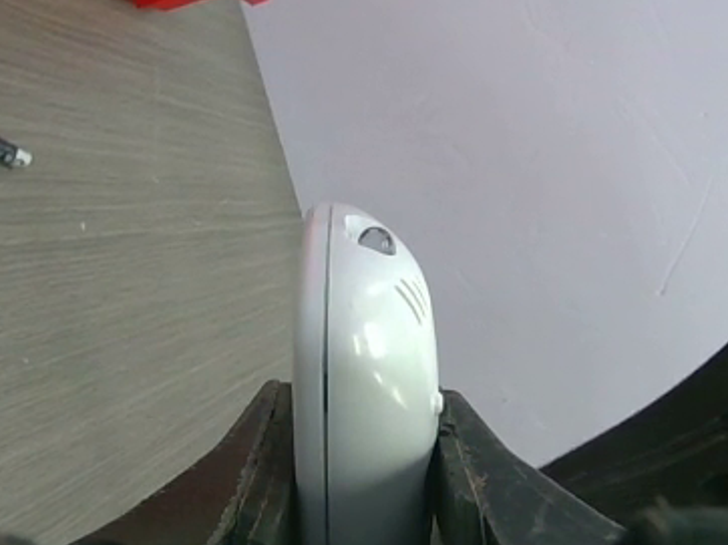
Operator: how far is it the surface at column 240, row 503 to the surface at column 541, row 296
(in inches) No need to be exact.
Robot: 27
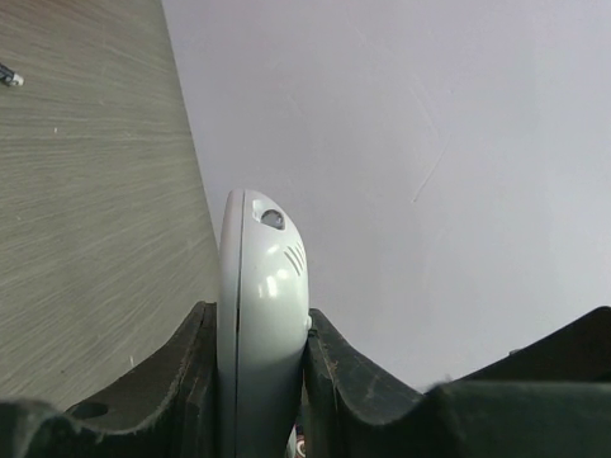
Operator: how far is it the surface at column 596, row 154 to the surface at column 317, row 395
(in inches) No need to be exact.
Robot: 31
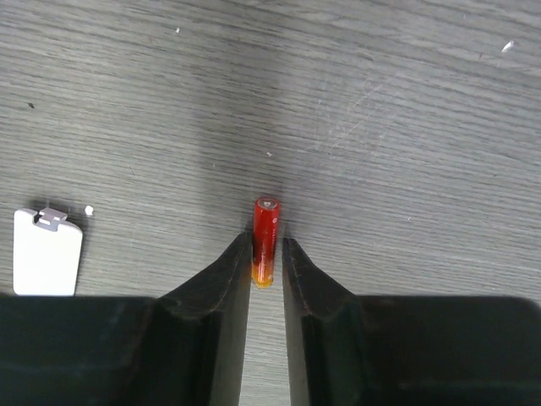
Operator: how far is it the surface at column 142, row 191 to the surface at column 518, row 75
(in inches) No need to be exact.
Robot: 6
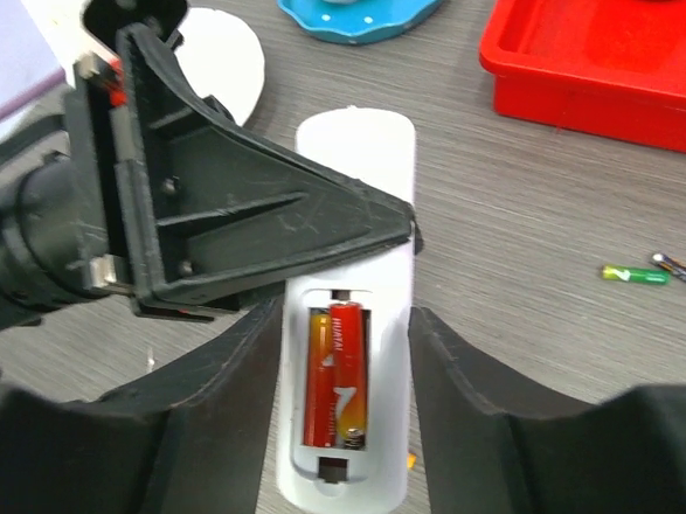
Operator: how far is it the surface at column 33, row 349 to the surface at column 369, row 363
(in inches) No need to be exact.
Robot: 15
